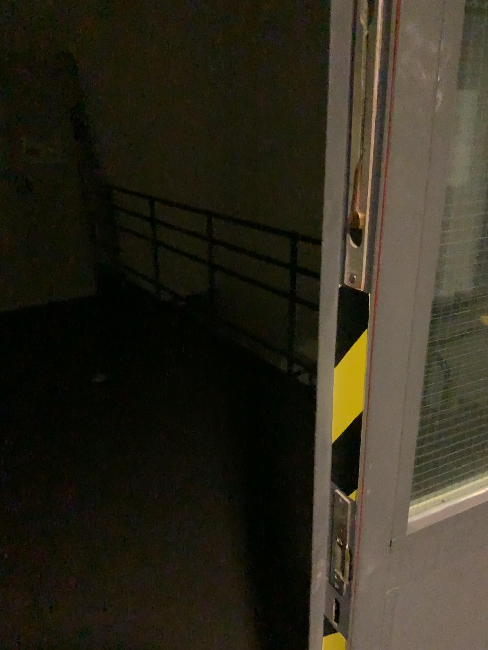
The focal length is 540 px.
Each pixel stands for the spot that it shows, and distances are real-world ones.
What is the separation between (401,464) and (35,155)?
446cm

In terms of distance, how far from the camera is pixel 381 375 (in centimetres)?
54

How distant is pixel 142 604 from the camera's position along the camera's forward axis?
5.78 feet

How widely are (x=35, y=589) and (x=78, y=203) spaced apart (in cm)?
346

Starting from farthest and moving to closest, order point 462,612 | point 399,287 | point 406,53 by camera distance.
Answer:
point 462,612, point 399,287, point 406,53

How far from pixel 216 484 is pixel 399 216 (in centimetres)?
202

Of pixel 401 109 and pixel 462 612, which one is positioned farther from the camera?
pixel 462 612

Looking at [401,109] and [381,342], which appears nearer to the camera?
[401,109]

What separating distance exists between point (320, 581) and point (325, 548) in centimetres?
6

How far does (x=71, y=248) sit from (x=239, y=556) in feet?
11.3

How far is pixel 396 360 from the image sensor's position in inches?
20.9

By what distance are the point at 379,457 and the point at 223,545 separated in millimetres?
1602

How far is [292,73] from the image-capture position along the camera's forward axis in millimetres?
4453

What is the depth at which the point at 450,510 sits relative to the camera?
0.66 meters

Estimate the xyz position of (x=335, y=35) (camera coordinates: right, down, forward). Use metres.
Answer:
(0.09, -0.28, 0.53)

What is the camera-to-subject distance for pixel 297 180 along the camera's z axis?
4676 millimetres

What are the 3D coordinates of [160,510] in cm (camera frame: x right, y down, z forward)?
(-33, 78, 218)

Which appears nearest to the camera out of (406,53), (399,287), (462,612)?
(406,53)

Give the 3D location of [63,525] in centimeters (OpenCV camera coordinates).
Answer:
(-70, 81, 210)

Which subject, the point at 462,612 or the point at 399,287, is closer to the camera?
the point at 399,287

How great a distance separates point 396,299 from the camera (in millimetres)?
519

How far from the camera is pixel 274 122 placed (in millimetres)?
4758

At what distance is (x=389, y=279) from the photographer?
1.71 feet
